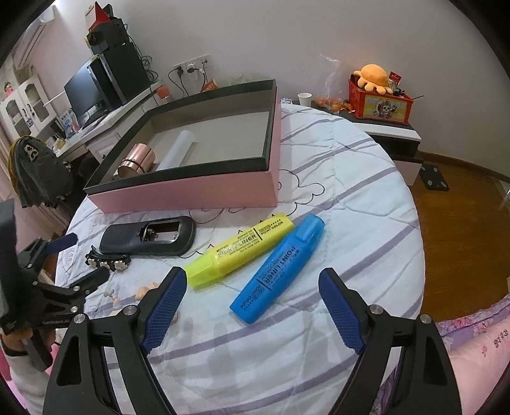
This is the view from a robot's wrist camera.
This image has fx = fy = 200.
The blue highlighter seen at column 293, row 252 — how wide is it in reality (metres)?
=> 0.025 m
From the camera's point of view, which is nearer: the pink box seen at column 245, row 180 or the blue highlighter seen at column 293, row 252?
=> the blue highlighter
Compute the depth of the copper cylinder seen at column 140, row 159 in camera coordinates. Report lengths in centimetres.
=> 25.0 cm
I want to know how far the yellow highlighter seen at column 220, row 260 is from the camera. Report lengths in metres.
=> 0.156 m
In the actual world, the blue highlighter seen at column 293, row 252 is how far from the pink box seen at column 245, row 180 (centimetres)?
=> 7.4 cm
